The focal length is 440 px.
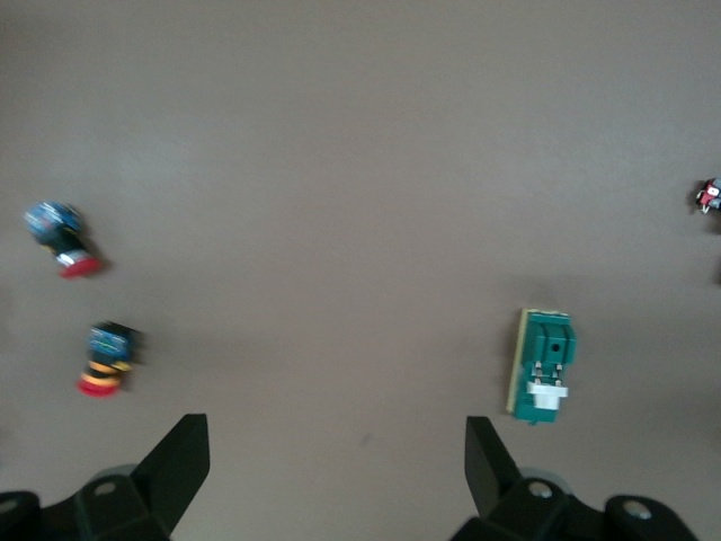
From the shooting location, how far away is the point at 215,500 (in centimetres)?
51.4

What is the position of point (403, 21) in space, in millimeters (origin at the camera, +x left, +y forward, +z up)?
(-41, 444, 260)

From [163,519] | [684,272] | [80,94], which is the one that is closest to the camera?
[163,519]

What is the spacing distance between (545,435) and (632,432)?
0.334 ft

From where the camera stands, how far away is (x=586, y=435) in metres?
0.505

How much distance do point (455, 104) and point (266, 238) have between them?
0.245 m

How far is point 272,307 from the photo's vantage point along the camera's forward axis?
483 mm

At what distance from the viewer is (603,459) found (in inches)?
20.04

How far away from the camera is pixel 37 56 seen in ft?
1.467

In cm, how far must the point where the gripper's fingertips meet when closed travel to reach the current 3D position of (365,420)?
35.3

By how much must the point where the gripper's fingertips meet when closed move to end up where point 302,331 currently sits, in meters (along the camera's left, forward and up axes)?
(0.058, 0.323, -0.001)

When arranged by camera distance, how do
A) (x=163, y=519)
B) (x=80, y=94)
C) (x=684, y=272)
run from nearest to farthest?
1. (x=163, y=519)
2. (x=80, y=94)
3. (x=684, y=272)

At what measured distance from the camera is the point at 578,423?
1.651 ft

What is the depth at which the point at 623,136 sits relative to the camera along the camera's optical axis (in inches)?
18.15

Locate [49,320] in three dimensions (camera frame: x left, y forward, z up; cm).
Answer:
(35.3, 48.4, -5.1)

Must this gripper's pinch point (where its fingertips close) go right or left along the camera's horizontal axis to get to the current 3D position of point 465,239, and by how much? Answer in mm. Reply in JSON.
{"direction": "right", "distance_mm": 121}

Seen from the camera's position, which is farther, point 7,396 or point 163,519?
point 7,396

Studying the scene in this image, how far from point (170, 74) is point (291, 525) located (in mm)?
524

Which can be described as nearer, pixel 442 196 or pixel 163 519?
pixel 163 519

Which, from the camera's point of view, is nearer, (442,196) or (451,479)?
(442,196)

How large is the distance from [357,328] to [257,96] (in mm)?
269

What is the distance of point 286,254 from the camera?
0.475 meters

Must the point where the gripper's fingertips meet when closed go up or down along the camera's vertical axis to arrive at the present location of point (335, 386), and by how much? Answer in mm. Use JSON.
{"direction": "down", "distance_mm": 63}

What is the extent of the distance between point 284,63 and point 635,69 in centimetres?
36.6

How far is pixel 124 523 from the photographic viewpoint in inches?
3.50

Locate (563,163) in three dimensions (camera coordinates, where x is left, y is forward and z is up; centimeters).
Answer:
(-21.4, 46.4, 11.9)

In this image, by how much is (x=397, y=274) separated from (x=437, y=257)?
48 mm
